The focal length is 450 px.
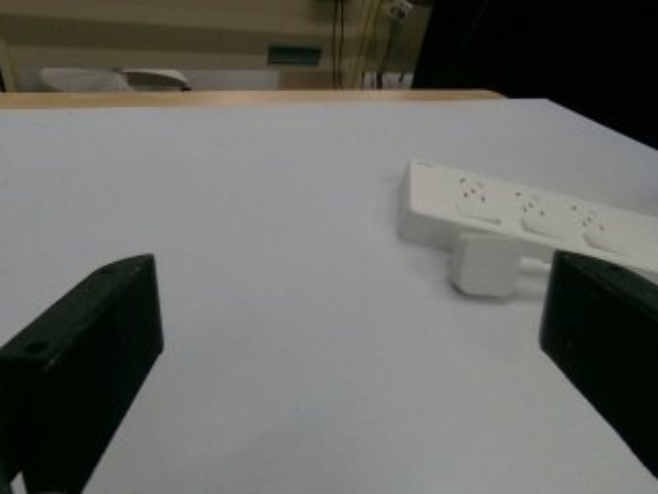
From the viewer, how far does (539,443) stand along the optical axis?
0.657 feet

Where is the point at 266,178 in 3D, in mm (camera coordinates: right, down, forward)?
(-49, -53, 345)

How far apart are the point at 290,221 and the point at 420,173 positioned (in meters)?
0.111

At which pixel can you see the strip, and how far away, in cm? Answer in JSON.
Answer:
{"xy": [566, 227], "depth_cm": 32.1}

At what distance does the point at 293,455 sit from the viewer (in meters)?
0.171

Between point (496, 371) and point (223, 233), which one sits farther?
point (223, 233)

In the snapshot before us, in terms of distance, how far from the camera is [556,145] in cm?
54.7

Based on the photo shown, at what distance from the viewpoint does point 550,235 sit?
0.306m

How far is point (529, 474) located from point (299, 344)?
111 mm

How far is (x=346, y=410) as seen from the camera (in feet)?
0.633

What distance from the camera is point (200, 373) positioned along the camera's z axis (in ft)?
0.630

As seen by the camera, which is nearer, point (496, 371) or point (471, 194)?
point (496, 371)

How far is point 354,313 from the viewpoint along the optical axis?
24.3 centimetres

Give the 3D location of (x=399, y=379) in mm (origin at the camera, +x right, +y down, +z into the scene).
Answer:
(33, 63, 213)

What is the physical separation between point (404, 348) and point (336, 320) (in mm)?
37

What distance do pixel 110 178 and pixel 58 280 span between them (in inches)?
4.21

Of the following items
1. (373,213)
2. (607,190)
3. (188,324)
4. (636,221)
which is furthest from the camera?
(607,190)

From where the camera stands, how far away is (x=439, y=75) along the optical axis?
1.616 meters
